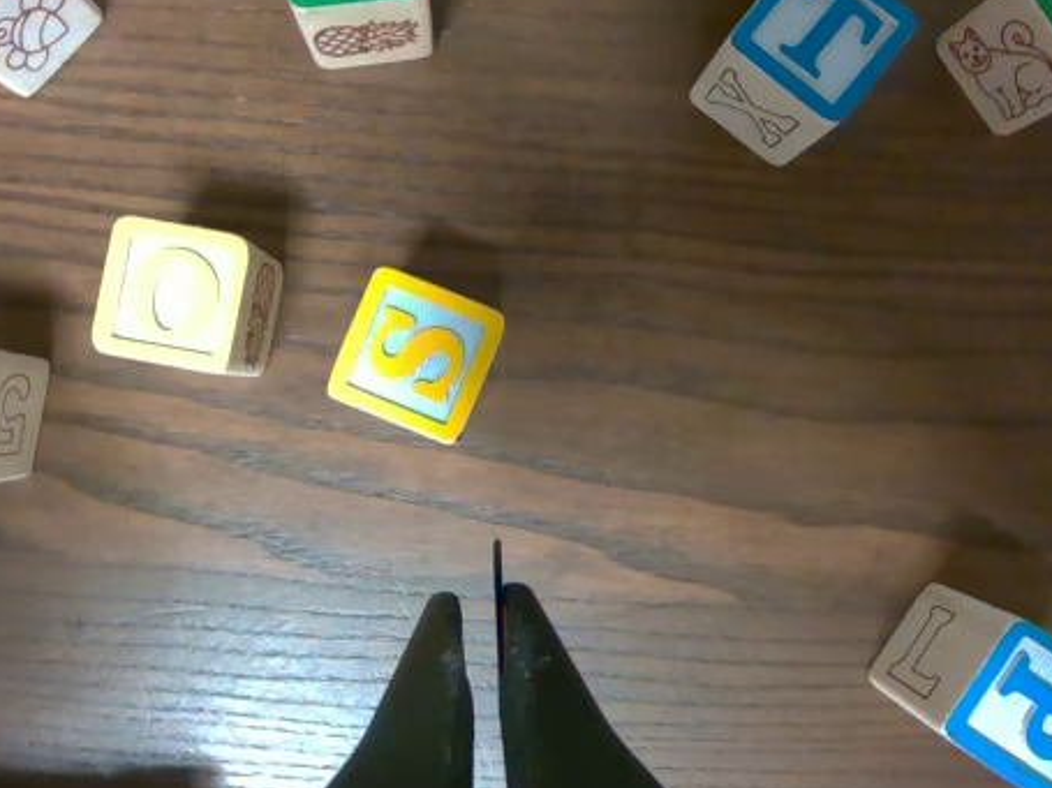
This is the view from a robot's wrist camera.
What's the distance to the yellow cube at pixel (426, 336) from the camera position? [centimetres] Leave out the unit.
15.6

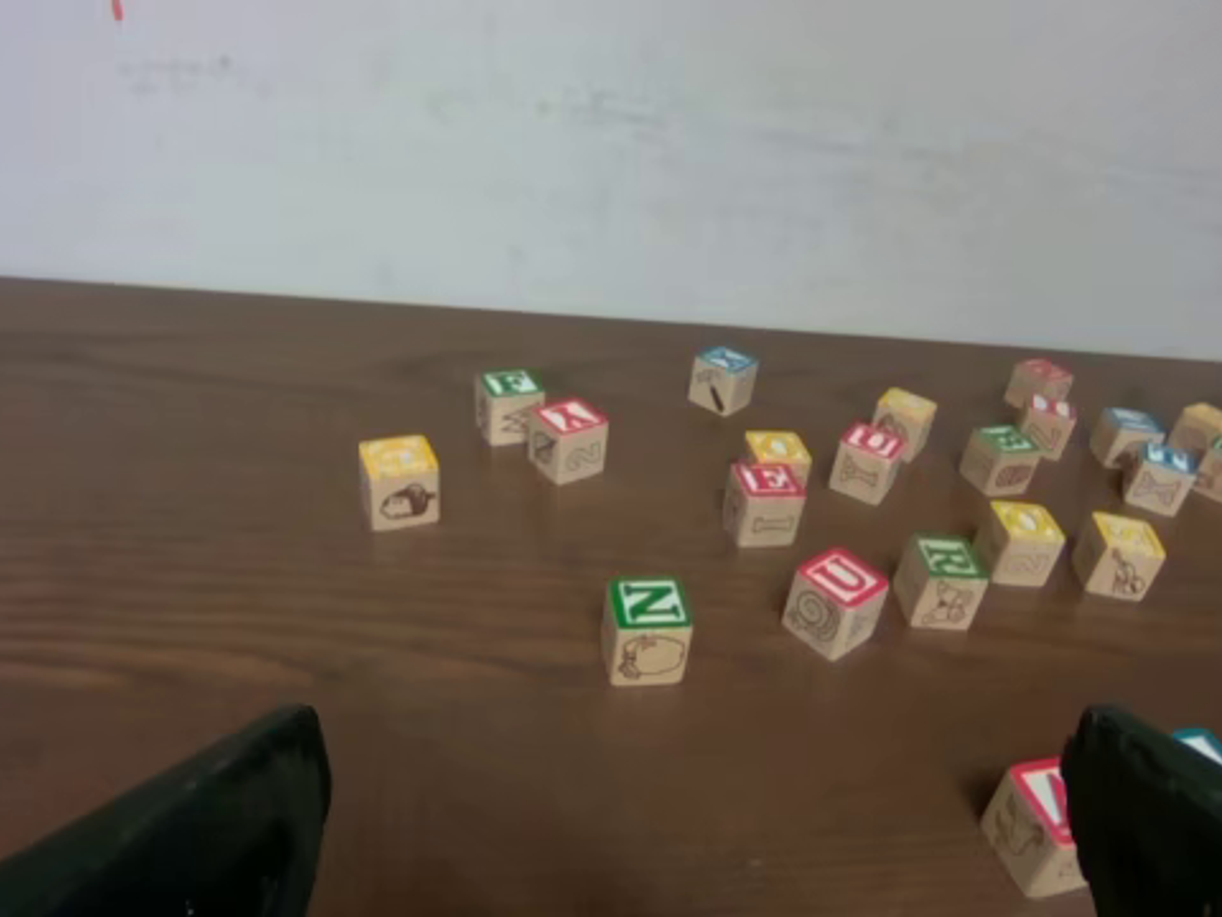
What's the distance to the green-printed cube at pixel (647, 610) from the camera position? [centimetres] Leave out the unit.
31.1

